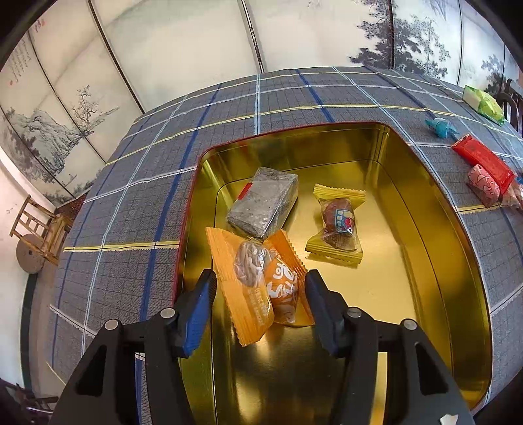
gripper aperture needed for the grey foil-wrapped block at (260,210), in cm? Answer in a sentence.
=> For the grey foil-wrapped block at (260,210), the width is 4.0 cm.
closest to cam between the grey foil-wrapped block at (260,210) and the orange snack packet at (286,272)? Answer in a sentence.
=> The grey foil-wrapped block at (260,210) and the orange snack packet at (286,272) differ in depth, and the closer of them is the orange snack packet.
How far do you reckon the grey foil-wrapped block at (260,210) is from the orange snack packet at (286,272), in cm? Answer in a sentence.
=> The straight-line distance between the grey foil-wrapped block at (260,210) and the orange snack packet at (286,272) is 5.1 cm.
